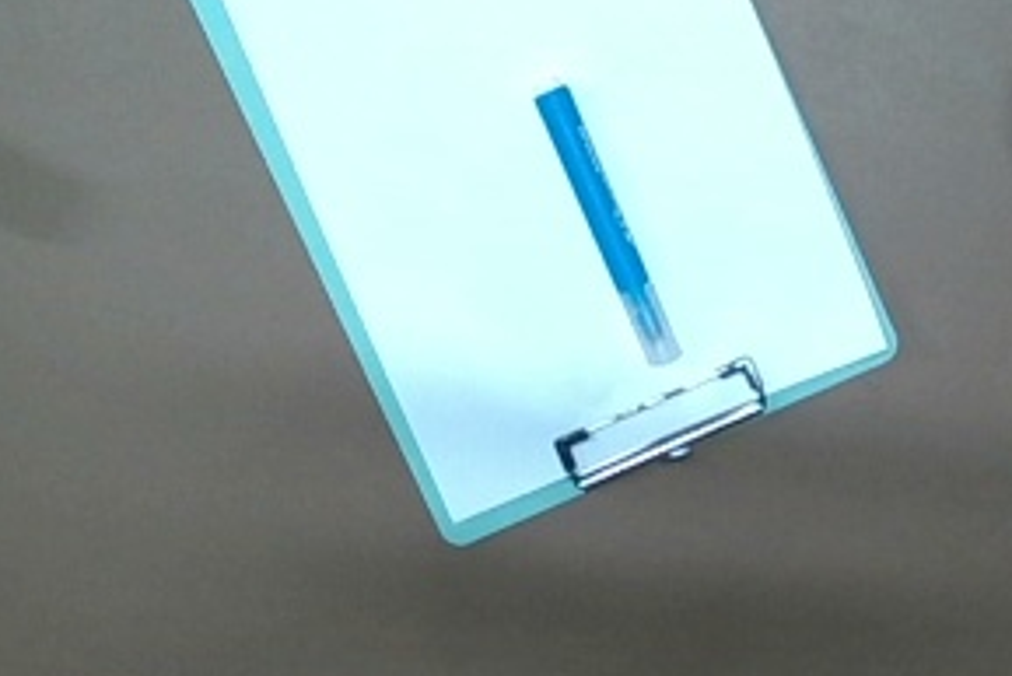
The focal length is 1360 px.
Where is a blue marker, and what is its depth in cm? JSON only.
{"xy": [569, 134], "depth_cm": 58.3}
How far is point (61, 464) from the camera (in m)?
0.620
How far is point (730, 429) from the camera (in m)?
0.606
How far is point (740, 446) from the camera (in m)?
0.607
